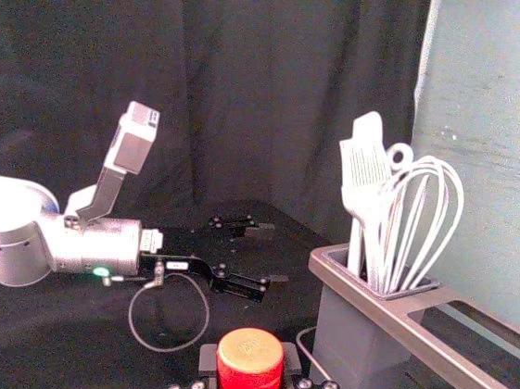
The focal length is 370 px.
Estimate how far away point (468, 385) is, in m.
0.166
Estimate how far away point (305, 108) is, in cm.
80.9
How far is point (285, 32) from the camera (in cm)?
73.8
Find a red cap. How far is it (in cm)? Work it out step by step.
Position in the image: (250, 371)
Edges: (217, 370), (284, 370)
Size in pixels = 284 − 217 = 67 px
True size ≈ 2.5 cm
Depth = focal length × true size ÷ size in pixels = 370 × 2.5 ÷ 67 = 13.8 cm
